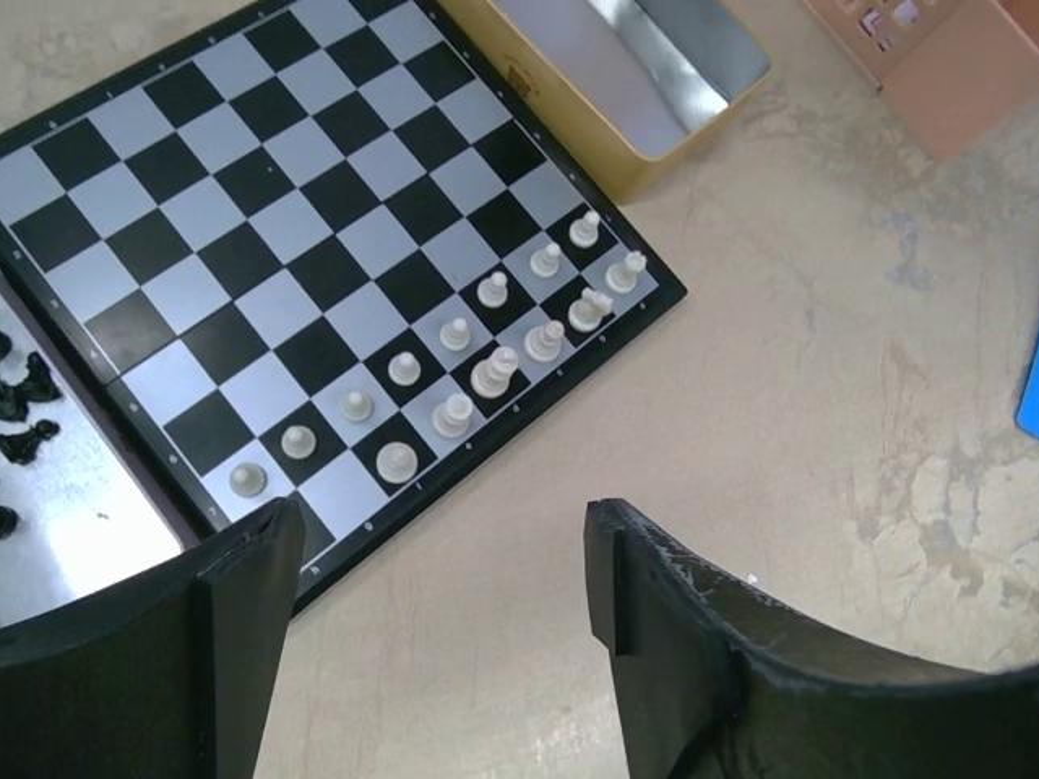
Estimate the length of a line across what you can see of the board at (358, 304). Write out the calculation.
Actual size: about 28.1 cm
Edge pixels: (158, 54), (483, 460)
Size in pixels = sqrt((483 - 158)^2 + (460 - 54)^2) = 520 px
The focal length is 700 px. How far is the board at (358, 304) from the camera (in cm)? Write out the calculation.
Distance from the camera = focal length * actual size / size in pixels = 700 * 28.1 / 520 = 37.8 cm
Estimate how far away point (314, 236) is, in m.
0.36
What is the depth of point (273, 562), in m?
0.13
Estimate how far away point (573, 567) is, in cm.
36.6
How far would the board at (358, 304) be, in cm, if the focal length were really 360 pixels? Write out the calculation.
Distance from the camera = focal length * actual size / size in pixels = 360 * 28.1 / 520 = 19.5 cm
